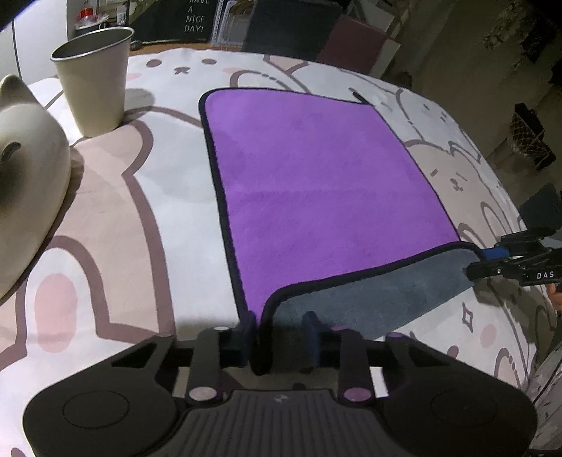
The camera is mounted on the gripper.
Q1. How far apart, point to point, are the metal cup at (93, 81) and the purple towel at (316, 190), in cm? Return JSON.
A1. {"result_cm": 23.5}

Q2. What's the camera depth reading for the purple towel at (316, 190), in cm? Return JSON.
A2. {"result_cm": 24.0}

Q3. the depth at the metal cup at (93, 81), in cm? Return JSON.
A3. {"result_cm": 14.4}

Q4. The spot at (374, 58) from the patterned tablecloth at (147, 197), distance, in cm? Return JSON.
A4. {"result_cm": 223.1}

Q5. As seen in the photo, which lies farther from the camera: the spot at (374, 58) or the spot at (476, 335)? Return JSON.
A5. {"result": "spot at (374, 58)"}

